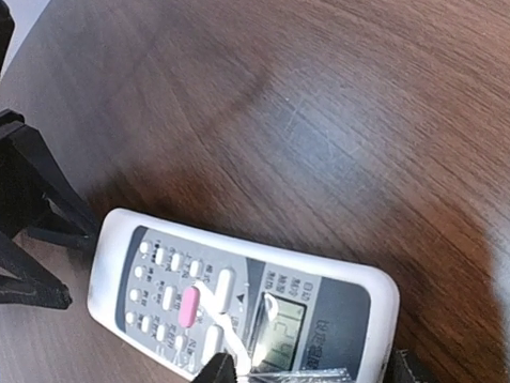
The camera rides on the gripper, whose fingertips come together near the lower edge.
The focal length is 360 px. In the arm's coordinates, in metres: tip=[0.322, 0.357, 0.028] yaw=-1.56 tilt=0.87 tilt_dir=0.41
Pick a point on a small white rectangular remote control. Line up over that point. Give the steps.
Small white rectangular remote control: at (185, 292)
Going straight down, the gripper lands at: (313, 372)
Offset right in the picture ≈ -0.045 m
Offset up in the picture ≈ 0.023 m
Picture right, in the arm's axes = (cos(yaw), sin(yaw)) = (cos(-1.56), sin(-1.56)) = (0.011, -1.000)
Picture up, in the arm's axes = (-sin(yaw), cos(yaw)) = (1.000, 0.011)
Move = offset right · picture right + offset up · picture up = -0.045 · (0.011, -1.000) + 0.023 · (1.000, 0.011) = (0.023, 0.045) m
Target = tip + move = (0.322, 0.357) + (0.023, 0.045) = (0.345, 0.402) m
Length of the move = √(0.023² + 0.045²) = 0.051 m
Lined up already (within 0.02 m)? 0.051 ≥ 0.02, so no
